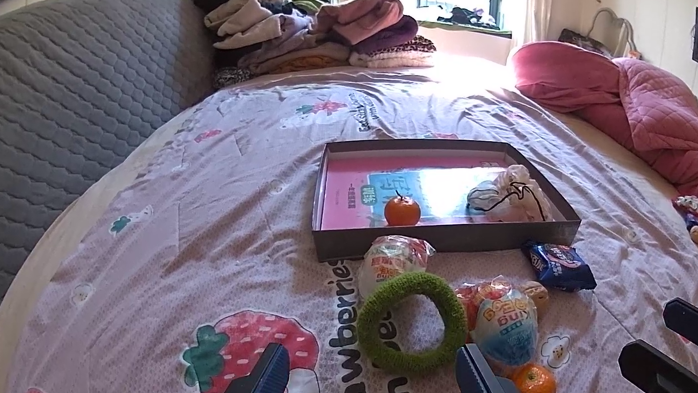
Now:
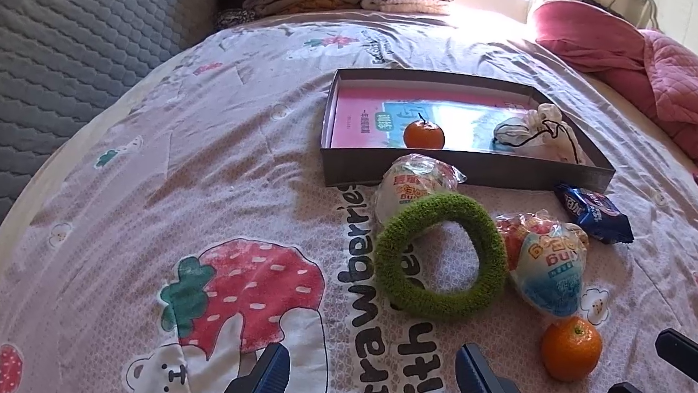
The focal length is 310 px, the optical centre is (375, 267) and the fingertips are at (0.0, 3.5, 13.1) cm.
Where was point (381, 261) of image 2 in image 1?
[361, 331]
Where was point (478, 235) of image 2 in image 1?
[441, 304]
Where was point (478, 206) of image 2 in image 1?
[439, 280]
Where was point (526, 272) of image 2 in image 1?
[482, 332]
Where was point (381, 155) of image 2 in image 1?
[364, 235]
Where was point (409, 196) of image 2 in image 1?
[384, 275]
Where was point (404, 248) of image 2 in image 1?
[382, 317]
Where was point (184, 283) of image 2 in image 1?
[203, 347]
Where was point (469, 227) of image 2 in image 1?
[434, 298]
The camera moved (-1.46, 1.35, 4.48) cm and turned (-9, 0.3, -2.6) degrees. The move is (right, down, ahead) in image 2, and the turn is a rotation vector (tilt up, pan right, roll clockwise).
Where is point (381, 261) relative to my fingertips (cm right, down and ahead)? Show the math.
In image 1: (361, 331)
Lens distortion: small
Without the rotation = (361, 331) rotated by (9, -0.3, 2.6) degrees = (358, 281)
Shift in x = 358 - 381 = -23 px
Pixels from centre = 358 - 375 = -17 px
Depth = (focal length * move right - pixels from centre * move ahead) / shift = (310 * (-1.46) - (-17) * 4.48) / (-23) = (-452.6 - (-76.16)) / (-23) = -376.44 / (-23) = 16.4 cm
Right of the camera = (x - centre x) * depth / focal length = (381 - 375) * 16.4 / 310 = 0.3 cm
Down from the camera = (y - centre y) * depth / focal length = (261 - 267) * 16.4 / 310 = -0.3 cm
From the fingertips = (right, down, depth) - fingertips = (0.3, -0.3, 16.4) - (0.0, 3.5, 13.1) = (0.3, -3.8, 3.3) cm
Would the fingertips close on that exact spot? no
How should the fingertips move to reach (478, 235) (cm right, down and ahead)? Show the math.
In image 1: (441, 304)
Lens distortion: small
Without the rotation = (441, 304) rotated by (9, -0.3, 2.6) degrees = (438, 258)
Shift in x = 438 - 478 = -40 px
Pixels from centre = 438 - 375 = 63 px
Depth = (focal length * move right - pixels from centre * move ahead) / shift = (310 * (-1.46) - 63 * 4.48) / (-40) = (-452.6 - 282.24) / (-40) = -734.84 / (-40) = 18.4 cm
Right of the camera: about 6.4 cm
Down from the camera: about -2.0 cm
From the fingertips = (right, down, depth) - fingertips = (6.4, -2.0, 18.4) - (0.0, 3.5, 13.1) = (6.4, -5.5, 5.3) cm
Would the fingertips close on that exact spot? no
